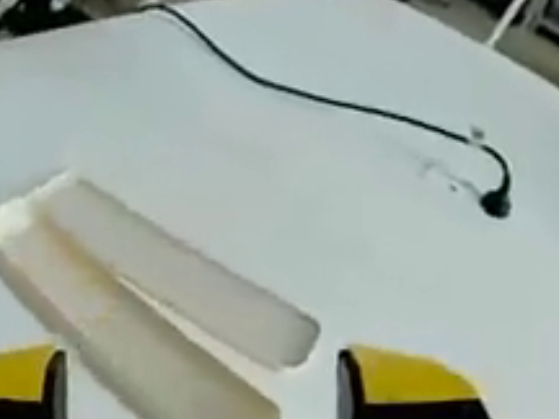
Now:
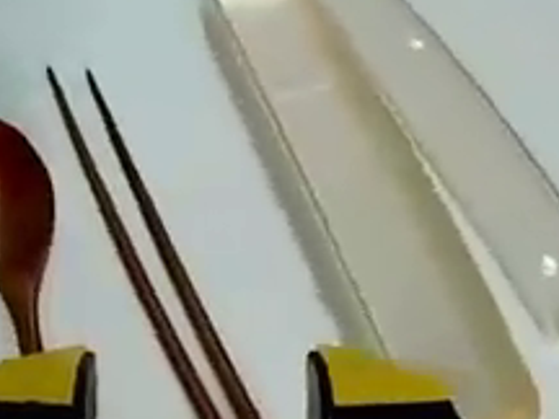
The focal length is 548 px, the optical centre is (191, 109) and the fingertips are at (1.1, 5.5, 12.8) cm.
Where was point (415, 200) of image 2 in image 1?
[158, 329]
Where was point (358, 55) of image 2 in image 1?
[86, 247]
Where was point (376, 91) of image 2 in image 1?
[105, 268]
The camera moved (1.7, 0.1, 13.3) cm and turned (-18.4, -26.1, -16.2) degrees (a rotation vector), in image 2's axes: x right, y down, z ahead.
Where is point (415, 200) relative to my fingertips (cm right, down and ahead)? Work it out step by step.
In image 1: (158, 329)
Lens distortion: too large to triangulate
Depth by eye ≈ 21.1 cm
Right of the camera ≈ 9.3 cm
Down from the camera ≈ 3.8 cm
From the fingertips = (right, down, depth) − fingertips = (9.3, 3.8, 21.1) − (1.1, 5.5, 12.8) = (8.2, -1.7, 8.3) cm
Between the fingers? no
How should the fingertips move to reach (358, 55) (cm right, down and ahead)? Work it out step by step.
In image 1: (86, 247)
Lens distortion: too large to triangulate
Depth by eye ≈ 24.7 cm
Right of the camera ≈ 7.8 cm
Down from the camera ≈ -2.5 cm
From the fingertips = (right, down, depth) − fingertips = (7.8, -2.5, 24.7) − (1.1, 5.5, 12.8) = (6.7, -8.0, 11.9) cm
Between the fingers? no
